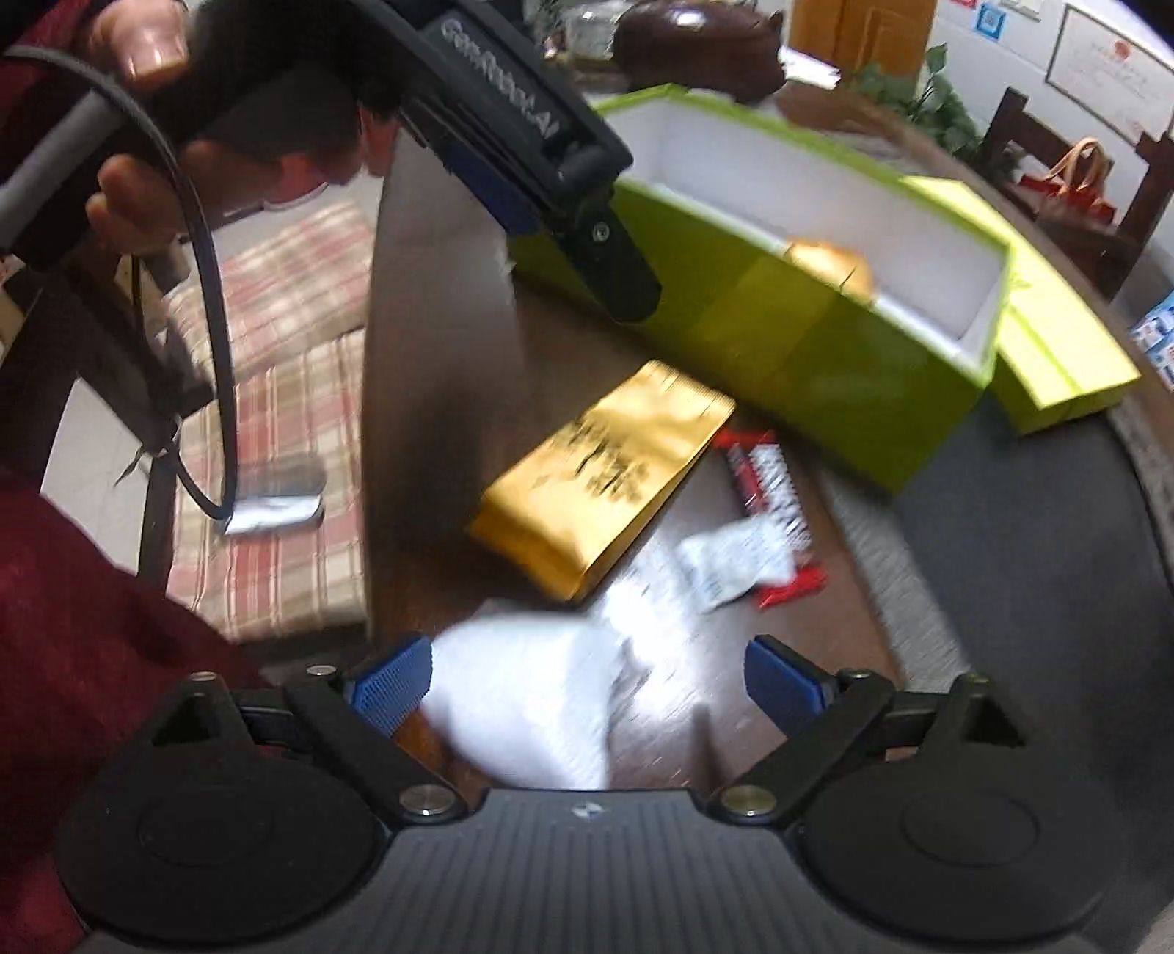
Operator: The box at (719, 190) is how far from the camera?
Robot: Approx. 37.5 cm.
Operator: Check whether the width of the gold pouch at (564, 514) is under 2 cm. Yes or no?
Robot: No.
